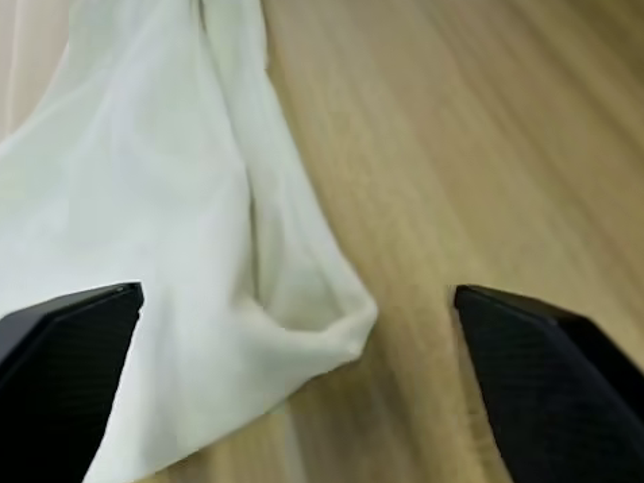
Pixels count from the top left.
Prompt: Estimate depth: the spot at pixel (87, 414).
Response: The spot at pixel (87, 414) sits about 0.072 m away.

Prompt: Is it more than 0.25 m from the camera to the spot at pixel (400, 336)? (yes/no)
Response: no

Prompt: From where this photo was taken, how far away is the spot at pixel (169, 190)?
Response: About 0.136 m.

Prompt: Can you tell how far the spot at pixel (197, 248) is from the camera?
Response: It's 0.123 m away.

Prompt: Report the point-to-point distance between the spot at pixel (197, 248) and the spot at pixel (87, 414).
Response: About 0.059 m apart.

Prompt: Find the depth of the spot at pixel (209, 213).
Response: Looks like 0.125 m.

